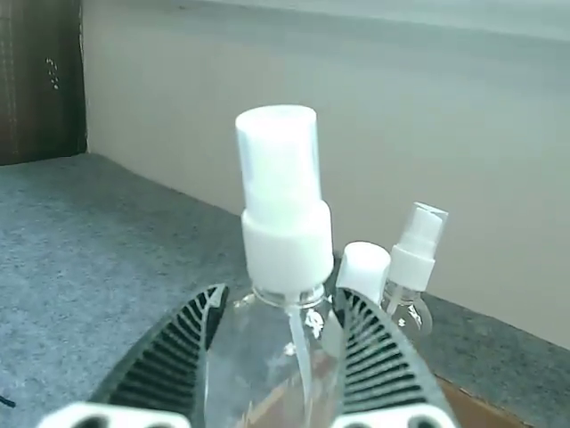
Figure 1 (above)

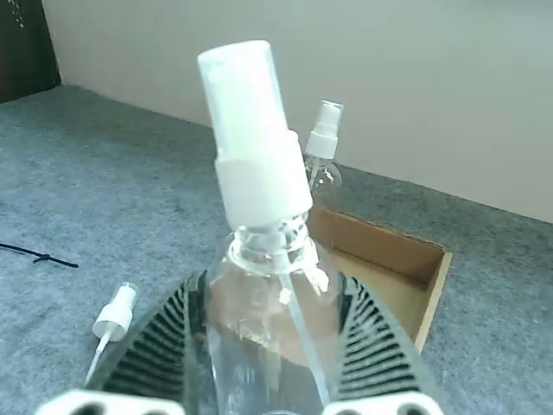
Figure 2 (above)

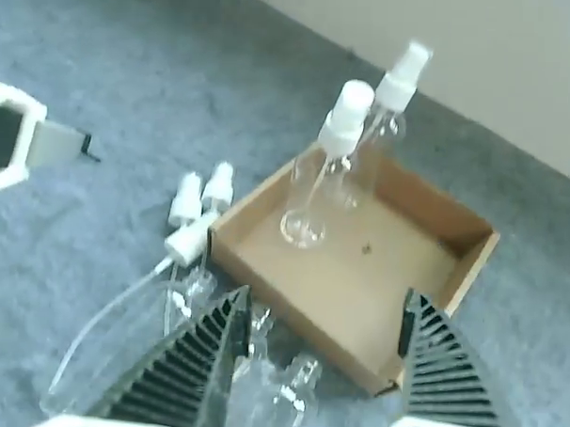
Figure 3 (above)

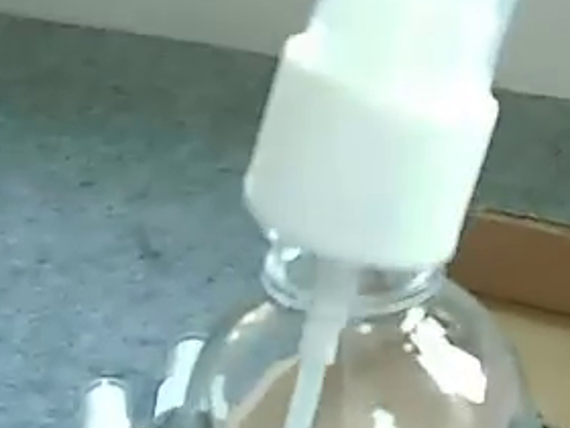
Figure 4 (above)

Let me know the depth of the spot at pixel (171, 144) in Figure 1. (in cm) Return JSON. {"estimate_cm": 54.7}
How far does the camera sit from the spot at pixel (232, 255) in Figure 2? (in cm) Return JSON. {"estimate_cm": 10.6}
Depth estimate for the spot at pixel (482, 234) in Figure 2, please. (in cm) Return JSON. {"estimate_cm": 40.5}
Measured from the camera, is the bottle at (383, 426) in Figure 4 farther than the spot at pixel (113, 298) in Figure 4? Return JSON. {"estimate": false}
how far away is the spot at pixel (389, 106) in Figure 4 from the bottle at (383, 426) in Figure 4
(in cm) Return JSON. {"estimate_cm": 3.7}
